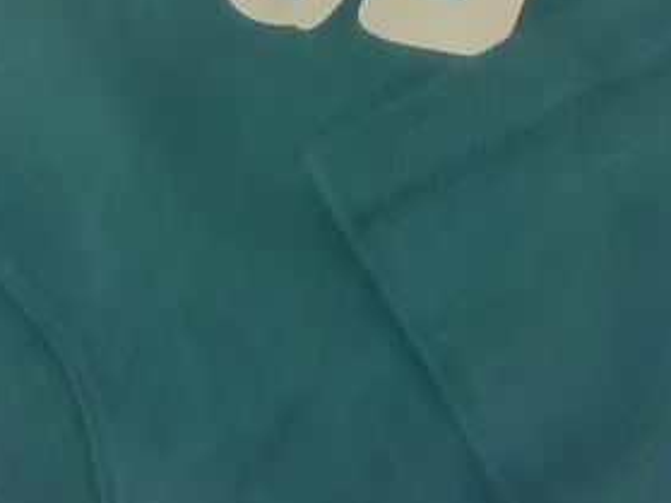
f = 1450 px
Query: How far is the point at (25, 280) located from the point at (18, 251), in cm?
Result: 0.8 cm
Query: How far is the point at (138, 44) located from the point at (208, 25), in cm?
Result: 1.9 cm
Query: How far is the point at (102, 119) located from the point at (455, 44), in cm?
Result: 9.2 cm
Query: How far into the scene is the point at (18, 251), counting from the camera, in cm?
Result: 35.9 cm
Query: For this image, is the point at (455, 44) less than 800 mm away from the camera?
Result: Yep
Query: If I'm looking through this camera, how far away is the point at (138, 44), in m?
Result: 0.378 m
